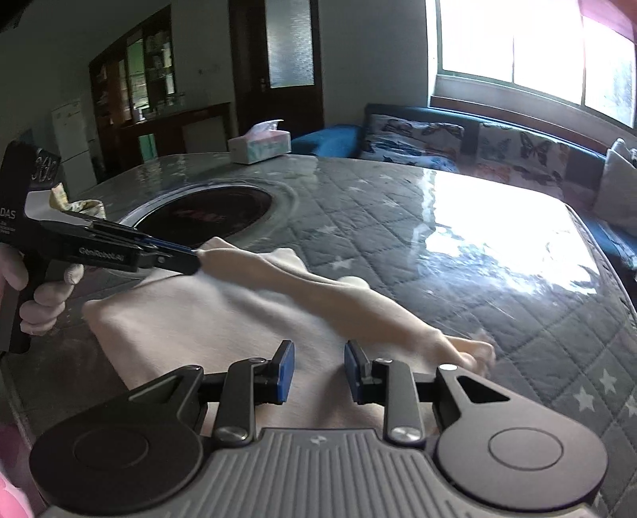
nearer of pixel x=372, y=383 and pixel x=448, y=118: Pixel x=372, y=383.
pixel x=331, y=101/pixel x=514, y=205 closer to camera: Pixel x=514, y=205.
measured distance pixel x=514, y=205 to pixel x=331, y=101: 192cm.
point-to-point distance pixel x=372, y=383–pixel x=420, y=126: 185cm.
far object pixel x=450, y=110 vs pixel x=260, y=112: Pixel x=260, y=112.
